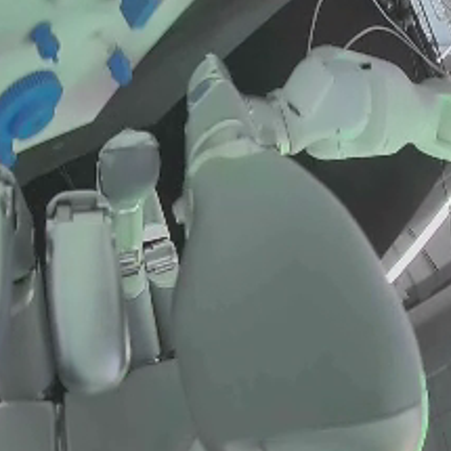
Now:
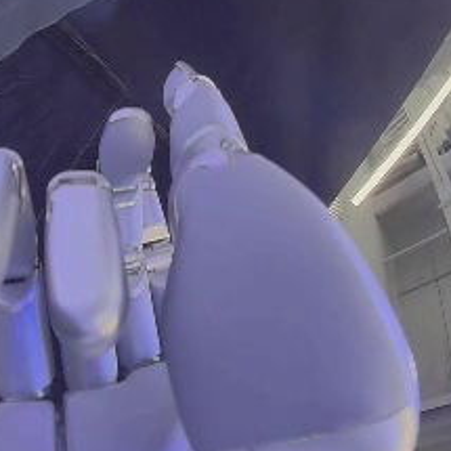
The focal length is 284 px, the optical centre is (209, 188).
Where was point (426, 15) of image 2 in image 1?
[396, 197]
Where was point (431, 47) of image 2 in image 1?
[397, 227]
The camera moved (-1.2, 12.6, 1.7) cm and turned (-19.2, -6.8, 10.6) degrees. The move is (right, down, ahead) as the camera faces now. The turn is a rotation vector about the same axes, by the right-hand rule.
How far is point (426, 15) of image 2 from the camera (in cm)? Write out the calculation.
Same point in image 1: (396, 197)
Lens distortion: too large to triangulate
Depth by eye ≈ 100.6 cm
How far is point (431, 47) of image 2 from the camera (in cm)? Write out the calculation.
Same point in image 1: (397, 227)
Lens distortion: too large to triangulate
Depth by eye ≈ 107.9 cm
